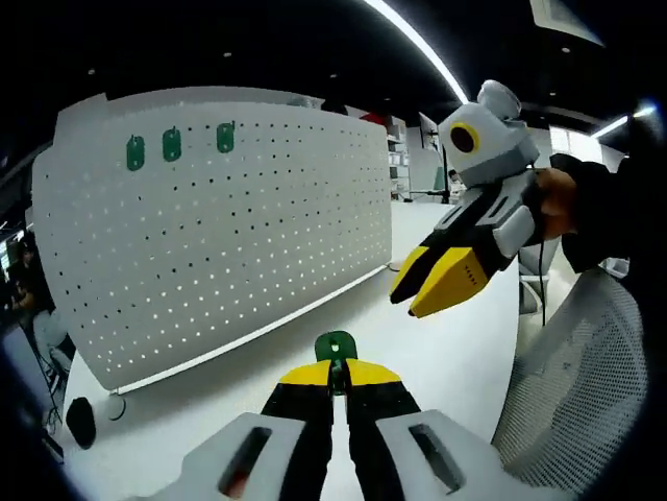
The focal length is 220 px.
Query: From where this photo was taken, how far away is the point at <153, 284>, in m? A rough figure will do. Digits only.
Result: 0.21
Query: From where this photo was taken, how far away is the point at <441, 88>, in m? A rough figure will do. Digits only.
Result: 2.92
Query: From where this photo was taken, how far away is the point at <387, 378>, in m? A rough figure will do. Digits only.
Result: 0.08
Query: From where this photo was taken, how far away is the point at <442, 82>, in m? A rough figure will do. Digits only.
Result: 2.72
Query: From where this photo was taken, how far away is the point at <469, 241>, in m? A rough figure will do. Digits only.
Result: 0.11
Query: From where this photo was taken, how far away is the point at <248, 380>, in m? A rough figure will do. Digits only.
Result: 0.25
